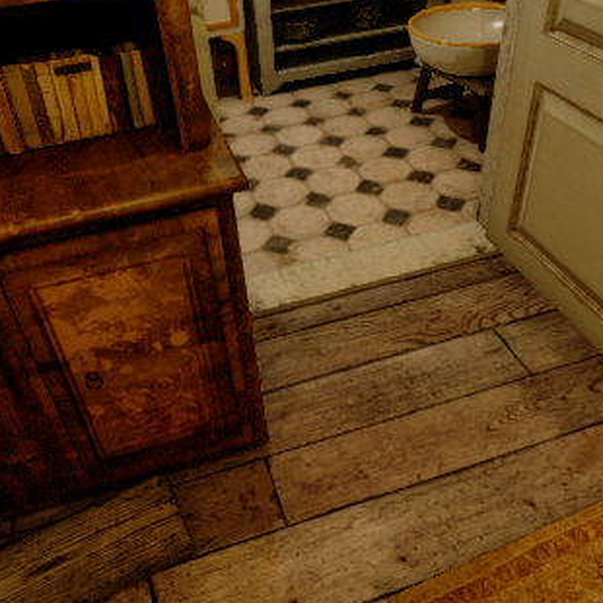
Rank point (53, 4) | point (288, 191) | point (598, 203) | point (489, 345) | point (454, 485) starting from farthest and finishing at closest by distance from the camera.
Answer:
point (288, 191)
point (489, 345)
point (598, 203)
point (454, 485)
point (53, 4)

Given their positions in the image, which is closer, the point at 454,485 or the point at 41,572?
the point at 41,572

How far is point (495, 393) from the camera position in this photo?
2071 millimetres

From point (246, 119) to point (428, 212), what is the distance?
1458mm

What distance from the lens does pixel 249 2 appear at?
369cm

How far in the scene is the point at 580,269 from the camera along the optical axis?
2121 mm

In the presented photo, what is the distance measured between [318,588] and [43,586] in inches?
27.7

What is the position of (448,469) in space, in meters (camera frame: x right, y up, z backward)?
(0.43, -0.49, -1.87)

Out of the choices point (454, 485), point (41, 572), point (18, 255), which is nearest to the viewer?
point (18, 255)

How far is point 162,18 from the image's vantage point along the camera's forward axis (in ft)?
4.06

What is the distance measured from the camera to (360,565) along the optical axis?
1.67 meters

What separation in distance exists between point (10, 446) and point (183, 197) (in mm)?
872

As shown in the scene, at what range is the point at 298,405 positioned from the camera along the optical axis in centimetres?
208

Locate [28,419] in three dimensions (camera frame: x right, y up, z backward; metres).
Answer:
(-0.71, -0.30, -1.61)

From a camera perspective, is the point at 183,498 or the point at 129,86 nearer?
the point at 129,86

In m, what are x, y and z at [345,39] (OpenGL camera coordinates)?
(0.28, 1.70, -3.95)

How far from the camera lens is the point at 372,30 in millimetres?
4034

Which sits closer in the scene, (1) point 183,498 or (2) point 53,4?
(2) point 53,4

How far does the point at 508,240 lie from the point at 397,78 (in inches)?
80.0

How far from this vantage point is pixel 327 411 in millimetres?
2052

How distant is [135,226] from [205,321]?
35 cm

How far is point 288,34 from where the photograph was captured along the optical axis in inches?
156

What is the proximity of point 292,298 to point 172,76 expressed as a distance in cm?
124
